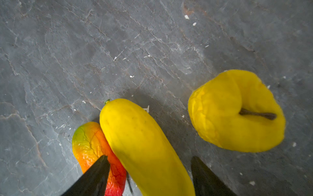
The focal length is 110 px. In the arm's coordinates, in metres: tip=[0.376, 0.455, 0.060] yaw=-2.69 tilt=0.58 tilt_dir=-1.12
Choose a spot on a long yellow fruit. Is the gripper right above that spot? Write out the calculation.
Long yellow fruit: at (144, 144)
Spot straight below the gripper: (150, 159)
Offset right in the image ≈ -0.005 m
Offset up in the image ≈ 0.012 m
Image right, in the arm's axes = (cos(yaw), sin(yaw)) = (cos(-2.69), sin(-2.69)) = (-0.900, -0.436)
Image up, in the arm's axes = (-sin(yaw), cos(yaw)) = (0.436, -0.900)
Move = offset right · image right + offset up · image up = -0.005 · (-0.900, -0.436) + 0.012 · (0.436, -0.900) = (0.010, -0.009) m
Target = tip + move = (0.376, 0.455) + (0.010, -0.009) = (0.386, 0.446) m
Length of the move = √(0.010² + (-0.009)²) = 0.013 m
Lined up (within 0.02 m)? 0.013 < 0.02, so yes
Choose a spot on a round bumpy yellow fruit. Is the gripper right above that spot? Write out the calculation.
Round bumpy yellow fruit: at (233, 110)
Spot straight below the gripper: (150, 159)
Offset right in the image ≈ 0.062 m
Offset up in the image ≈ 0.039 m
Image right, in the arm's axes = (cos(yaw), sin(yaw)) = (cos(-2.69), sin(-2.69)) = (-0.900, -0.436)
Image up, in the arm's axes = (-sin(yaw), cos(yaw)) = (0.436, -0.900)
Move = offset right · image right + offset up · image up = 0.062 · (-0.900, -0.436) + 0.039 · (0.436, -0.900) = (-0.039, -0.062) m
Target = tip + move = (0.376, 0.455) + (-0.039, -0.062) = (0.337, 0.393) m
Length of the move = √((-0.039)² + (-0.062)²) = 0.073 m
Lined up (within 0.02 m)? 0.073 ≥ 0.02, so no
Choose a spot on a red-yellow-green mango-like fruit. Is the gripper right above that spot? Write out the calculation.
Red-yellow-green mango-like fruit: at (88, 141)
Spot straight below the gripper: (150, 159)
Offset right in the image ≈ -0.062 m
Offset up in the image ≈ 0.011 m
Image right, in the arm's axes = (cos(yaw), sin(yaw)) = (cos(-2.69), sin(-2.69)) = (-0.900, -0.436)
Image up, in the arm's axes = (-sin(yaw), cos(yaw)) = (0.436, -0.900)
Move = offset right · image right + offset up · image up = -0.062 · (-0.900, -0.436) + 0.011 · (0.436, -0.900) = (0.061, 0.017) m
Target = tip + move = (0.376, 0.455) + (0.061, 0.017) = (0.437, 0.472) m
Length of the move = √(0.061² + 0.017²) = 0.063 m
Lined up (within 0.02 m)? 0.063 ≥ 0.02, so no
